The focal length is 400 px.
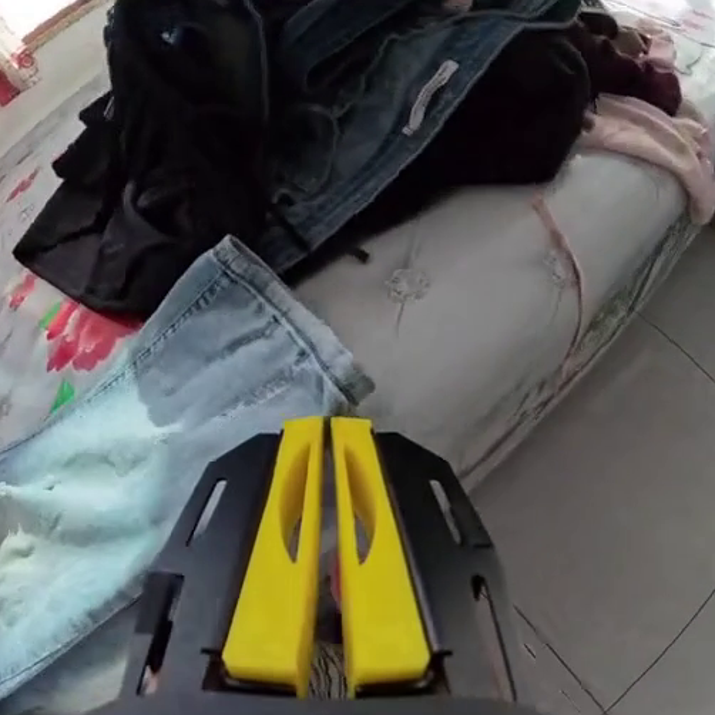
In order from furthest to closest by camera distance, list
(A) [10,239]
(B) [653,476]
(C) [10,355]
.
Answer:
(B) [653,476]
(A) [10,239]
(C) [10,355]

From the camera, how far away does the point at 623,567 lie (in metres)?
0.847

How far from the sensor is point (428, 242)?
32.5 cm

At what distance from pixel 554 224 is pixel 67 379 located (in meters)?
0.505

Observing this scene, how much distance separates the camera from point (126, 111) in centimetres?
31.4

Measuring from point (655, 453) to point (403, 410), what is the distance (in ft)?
3.683

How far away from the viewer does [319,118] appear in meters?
0.336

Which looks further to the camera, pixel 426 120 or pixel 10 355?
pixel 10 355

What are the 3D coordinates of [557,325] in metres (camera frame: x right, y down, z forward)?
(0.158, -0.030, 0.301)

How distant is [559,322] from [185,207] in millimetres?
317

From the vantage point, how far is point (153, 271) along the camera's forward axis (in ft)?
0.992

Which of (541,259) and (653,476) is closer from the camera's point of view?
(541,259)

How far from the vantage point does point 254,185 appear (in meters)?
0.307

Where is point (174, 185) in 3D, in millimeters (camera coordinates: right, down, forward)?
(-156, -157, 319)

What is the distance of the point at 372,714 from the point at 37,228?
2.834 ft

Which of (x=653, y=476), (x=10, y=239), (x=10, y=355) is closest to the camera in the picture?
(x=10, y=355)

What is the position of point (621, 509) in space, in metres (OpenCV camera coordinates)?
(0.745, 0.380, 0.926)

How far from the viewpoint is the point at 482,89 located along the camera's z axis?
0.950ft

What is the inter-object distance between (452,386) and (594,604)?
39.02 inches

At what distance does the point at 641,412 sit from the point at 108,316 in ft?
4.333

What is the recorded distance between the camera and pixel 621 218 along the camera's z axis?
0.332 metres

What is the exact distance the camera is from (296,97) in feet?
1.049

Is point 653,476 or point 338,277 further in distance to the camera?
point 653,476
